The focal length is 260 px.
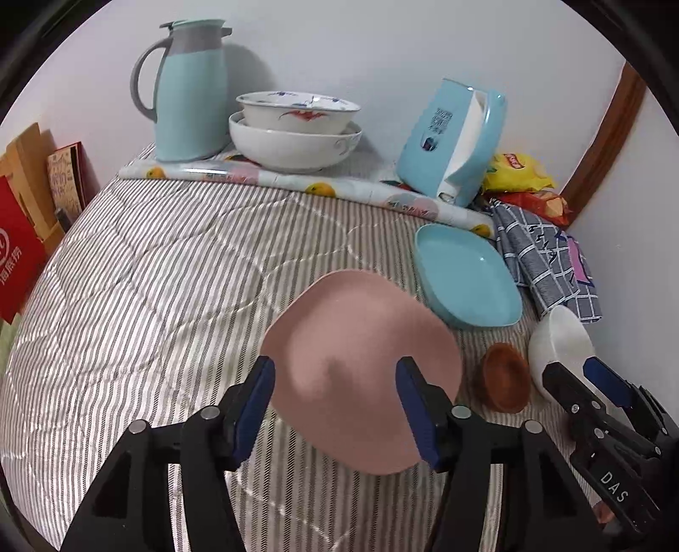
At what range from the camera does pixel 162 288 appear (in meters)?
0.21

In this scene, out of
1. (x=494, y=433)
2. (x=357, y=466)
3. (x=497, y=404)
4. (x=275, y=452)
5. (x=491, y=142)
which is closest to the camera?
(x=494, y=433)

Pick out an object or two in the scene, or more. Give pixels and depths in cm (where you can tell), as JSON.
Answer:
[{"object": "blue tissue holder", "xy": [454, 140], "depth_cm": 29.0}, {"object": "white bowl", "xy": [560, 340]}, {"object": "pink plate", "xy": [361, 365], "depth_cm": 19.0}, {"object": "teal thermos jug", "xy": [187, 94], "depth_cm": 23.8}, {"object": "small brown bowl", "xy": [505, 378], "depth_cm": 21.5}, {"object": "blue square plate", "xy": [467, 276], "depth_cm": 29.3}]

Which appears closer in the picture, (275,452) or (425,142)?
(275,452)

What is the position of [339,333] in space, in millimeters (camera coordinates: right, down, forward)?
(3, 30, 200)

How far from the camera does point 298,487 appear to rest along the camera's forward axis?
5.74 inches

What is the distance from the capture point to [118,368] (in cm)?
15.8

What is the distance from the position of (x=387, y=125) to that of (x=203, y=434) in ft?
1.71

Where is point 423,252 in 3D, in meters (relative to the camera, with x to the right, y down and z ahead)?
(0.103, -0.050, 0.290)

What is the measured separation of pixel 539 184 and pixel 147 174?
2.199 feet

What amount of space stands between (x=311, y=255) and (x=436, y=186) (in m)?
0.23

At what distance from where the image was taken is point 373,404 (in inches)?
6.85

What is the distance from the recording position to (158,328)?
0.19 metres

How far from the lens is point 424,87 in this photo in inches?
13.29

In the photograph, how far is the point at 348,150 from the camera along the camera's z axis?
12.27 inches

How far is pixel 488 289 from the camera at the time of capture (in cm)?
29.0

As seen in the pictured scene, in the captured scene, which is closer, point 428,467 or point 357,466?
point 357,466

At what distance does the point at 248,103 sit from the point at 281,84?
6.60 inches
